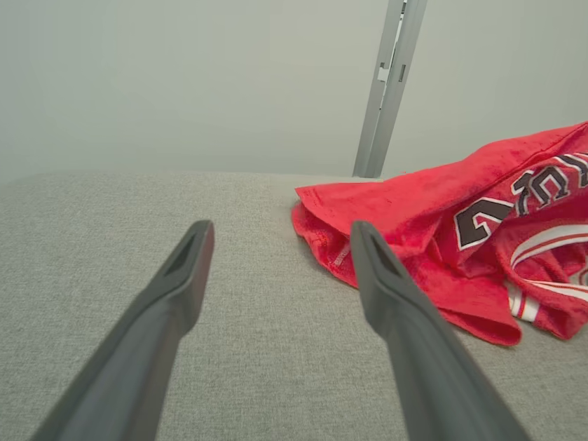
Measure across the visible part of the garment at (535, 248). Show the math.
Real size ≈ 16.8 cm
Edge pixels: (502, 141), (564, 338)
Apparent size = √((564 − 502)² + (338 − 141)²) = 207 px
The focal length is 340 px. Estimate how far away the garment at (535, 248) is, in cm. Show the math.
Distance = focal length × real size ÷ apparent size = 340 × 16.8 ÷ 207 = 27.6 cm
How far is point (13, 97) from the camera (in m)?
0.677
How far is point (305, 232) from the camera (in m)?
0.332
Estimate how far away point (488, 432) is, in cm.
5.2
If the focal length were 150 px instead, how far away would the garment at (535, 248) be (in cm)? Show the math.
Distance = focal length × real size ÷ apparent size = 150 × 16.8 ÷ 207 = 12.2 cm
